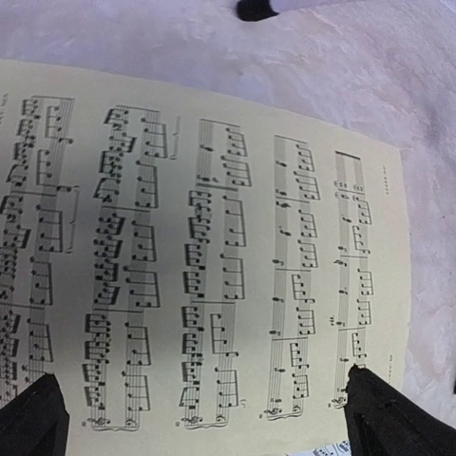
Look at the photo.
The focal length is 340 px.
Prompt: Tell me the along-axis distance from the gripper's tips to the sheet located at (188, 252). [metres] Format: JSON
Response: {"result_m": 0.083}

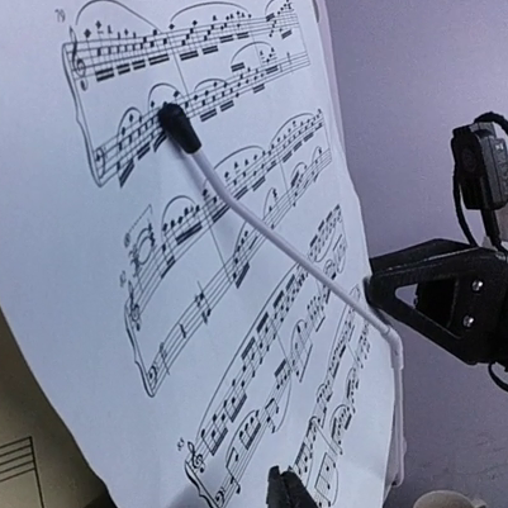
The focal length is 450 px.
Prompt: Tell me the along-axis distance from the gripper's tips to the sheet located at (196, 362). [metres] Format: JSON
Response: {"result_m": 0.020}

